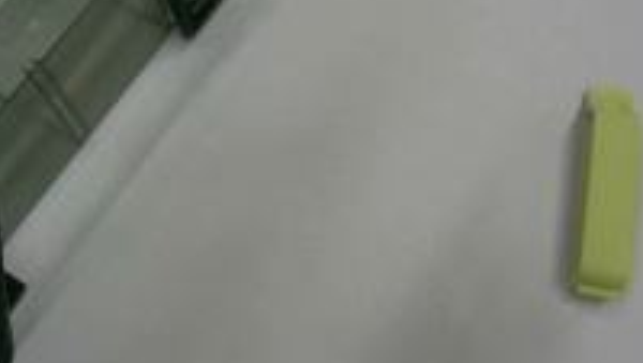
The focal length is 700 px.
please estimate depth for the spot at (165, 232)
7.9 inches
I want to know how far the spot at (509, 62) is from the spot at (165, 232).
4.7 inches
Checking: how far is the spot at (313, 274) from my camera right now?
7.7 inches
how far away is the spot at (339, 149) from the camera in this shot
8.4 inches
